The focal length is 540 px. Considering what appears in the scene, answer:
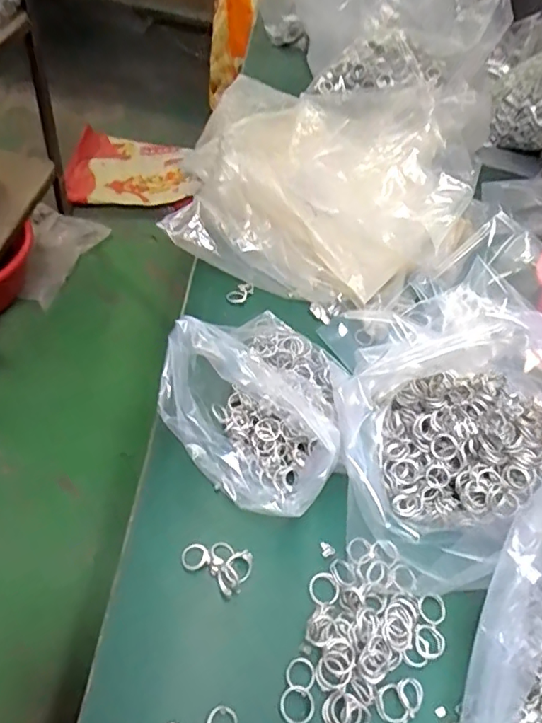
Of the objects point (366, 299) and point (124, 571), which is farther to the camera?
point (366, 299)

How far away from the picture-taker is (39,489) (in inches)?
48.24

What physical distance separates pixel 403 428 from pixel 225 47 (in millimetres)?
1191

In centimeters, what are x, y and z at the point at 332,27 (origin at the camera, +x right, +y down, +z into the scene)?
(10.9, -58.7, 94.5)

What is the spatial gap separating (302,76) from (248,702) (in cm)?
99.3

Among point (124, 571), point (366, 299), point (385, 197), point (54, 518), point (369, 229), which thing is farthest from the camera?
point (54, 518)

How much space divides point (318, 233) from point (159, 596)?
0.376m

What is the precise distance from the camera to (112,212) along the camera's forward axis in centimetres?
162.4

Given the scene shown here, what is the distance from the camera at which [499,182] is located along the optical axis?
814 mm

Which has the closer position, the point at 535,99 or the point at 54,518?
the point at 535,99

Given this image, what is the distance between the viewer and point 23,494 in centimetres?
120.3

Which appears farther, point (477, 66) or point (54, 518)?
point (54, 518)

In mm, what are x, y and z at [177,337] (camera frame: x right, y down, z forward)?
(-74, -20, 431)

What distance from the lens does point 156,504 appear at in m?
0.418

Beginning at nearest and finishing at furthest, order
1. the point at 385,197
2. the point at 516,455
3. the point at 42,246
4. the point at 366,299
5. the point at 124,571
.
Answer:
the point at 124,571 → the point at 516,455 → the point at 366,299 → the point at 385,197 → the point at 42,246

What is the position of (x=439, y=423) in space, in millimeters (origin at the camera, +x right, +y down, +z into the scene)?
(144, 53, 462)

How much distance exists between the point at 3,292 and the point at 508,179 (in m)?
1.131

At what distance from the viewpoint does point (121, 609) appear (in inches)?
14.57

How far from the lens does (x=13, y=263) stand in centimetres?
127.4

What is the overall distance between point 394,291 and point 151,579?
1.282ft

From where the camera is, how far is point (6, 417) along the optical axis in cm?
127.9

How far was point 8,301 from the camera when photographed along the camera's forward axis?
1.351 m

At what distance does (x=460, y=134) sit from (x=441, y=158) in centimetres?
4.5
